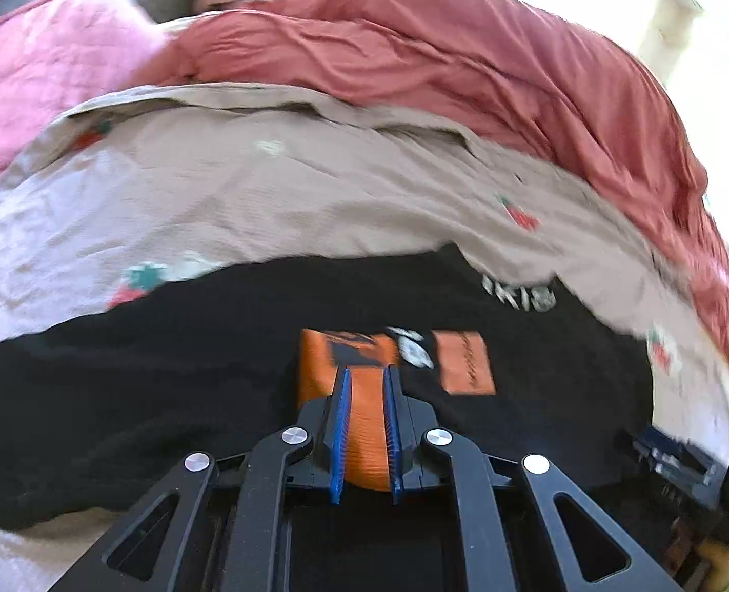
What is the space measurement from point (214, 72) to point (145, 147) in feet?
0.849

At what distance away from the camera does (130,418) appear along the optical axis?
11.3 cm

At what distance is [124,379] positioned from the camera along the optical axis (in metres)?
0.126

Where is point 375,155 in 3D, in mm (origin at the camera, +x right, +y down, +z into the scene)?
(13, -170, 355)

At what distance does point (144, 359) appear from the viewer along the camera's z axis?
0.459 feet

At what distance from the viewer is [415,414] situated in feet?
0.289

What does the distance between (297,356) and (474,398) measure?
4.38 inches

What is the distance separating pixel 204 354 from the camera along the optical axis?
155mm

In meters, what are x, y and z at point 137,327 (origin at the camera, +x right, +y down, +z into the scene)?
(-0.135, 0.018, 0.152)

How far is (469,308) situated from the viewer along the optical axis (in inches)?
9.02

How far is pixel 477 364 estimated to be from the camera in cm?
19.8

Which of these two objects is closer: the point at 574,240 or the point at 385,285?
the point at 385,285

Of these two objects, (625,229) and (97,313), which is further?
(625,229)

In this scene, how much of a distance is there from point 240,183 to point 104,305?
0.164 m

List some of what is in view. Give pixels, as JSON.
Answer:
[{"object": "orange cuff", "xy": [345, 358]}]

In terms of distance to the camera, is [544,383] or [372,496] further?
[544,383]

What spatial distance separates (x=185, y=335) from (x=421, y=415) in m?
0.139

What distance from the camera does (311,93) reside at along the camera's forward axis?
0.367 metres
